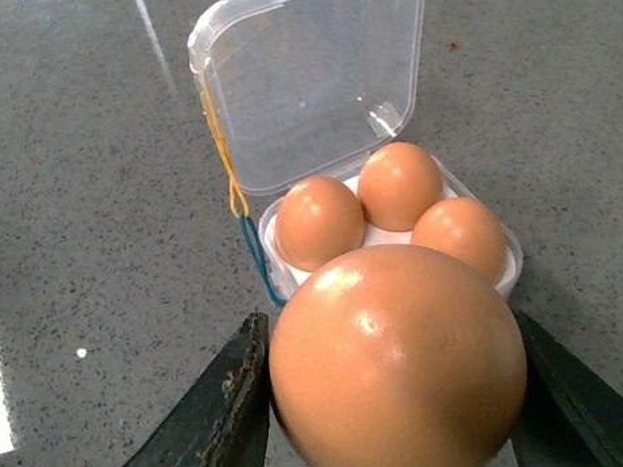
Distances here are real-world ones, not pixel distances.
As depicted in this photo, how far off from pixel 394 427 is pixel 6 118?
432 millimetres

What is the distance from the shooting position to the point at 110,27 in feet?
1.596

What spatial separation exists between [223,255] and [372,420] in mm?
233

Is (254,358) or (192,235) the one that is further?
(192,235)

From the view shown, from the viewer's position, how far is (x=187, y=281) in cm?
29.0

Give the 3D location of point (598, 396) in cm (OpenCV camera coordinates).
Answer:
(4.0, 2.3, 7.4)

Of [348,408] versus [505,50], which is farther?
[505,50]

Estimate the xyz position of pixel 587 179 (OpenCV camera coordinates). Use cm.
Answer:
(16.1, -3.2, 30.5)

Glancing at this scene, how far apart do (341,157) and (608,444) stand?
0.230m

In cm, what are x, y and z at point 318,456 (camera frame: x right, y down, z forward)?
(0.1, 3.2, 7.9)

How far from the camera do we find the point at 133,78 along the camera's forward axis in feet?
1.399

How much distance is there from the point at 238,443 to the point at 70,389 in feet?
0.692

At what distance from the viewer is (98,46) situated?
466mm

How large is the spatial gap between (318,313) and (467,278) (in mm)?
24

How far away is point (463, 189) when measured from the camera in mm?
260

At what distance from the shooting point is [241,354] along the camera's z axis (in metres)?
0.086

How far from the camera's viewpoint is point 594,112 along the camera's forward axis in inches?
13.44

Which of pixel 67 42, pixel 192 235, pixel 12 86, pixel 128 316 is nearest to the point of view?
pixel 128 316

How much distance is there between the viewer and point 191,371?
0.256 m

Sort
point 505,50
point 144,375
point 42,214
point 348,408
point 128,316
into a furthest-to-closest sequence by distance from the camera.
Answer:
point 505,50 > point 42,214 > point 128,316 > point 144,375 > point 348,408

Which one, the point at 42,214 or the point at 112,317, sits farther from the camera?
the point at 42,214

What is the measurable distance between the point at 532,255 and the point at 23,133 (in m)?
0.358

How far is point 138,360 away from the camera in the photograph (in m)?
0.263
